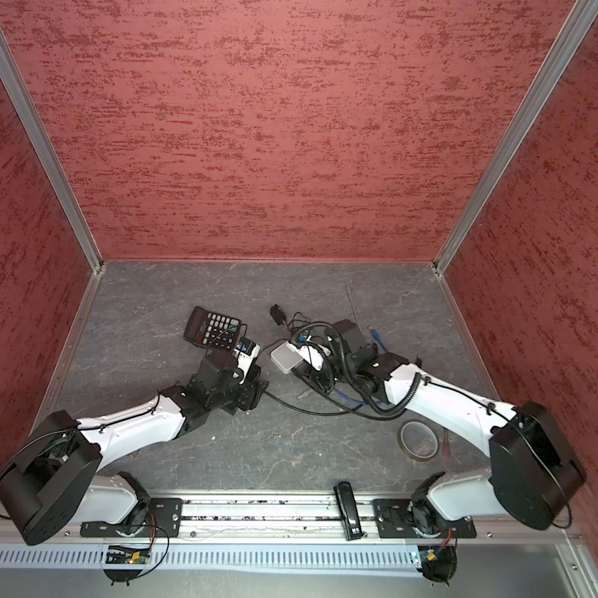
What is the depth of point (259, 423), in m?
0.891
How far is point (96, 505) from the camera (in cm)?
54.8
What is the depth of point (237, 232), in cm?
117.3
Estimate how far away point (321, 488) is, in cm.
79.7
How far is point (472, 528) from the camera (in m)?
0.748
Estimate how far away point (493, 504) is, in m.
0.522
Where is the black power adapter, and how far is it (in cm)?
(276, 313), 106.2 cm
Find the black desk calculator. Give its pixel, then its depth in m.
(205, 328), 1.037 m
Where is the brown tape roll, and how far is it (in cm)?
(419, 440), 86.2 cm
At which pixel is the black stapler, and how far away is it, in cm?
(349, 518), 72.2 cm
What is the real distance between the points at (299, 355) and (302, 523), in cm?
35.5
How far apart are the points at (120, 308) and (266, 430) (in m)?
0.579
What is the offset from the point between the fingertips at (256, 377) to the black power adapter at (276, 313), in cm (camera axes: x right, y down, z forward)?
6.0, -14.7, 19.3
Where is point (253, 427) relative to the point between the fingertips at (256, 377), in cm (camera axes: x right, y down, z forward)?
-0.7, 12.4, 1.0
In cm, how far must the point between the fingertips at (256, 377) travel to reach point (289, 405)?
12.5
